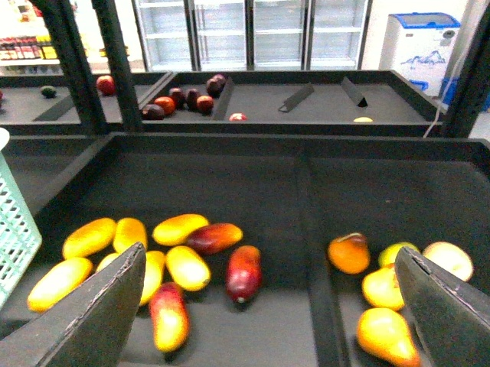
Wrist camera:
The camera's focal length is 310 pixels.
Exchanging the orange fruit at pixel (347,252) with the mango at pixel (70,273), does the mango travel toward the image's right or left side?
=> right
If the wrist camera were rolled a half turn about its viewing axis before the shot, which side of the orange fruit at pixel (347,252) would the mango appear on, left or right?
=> right
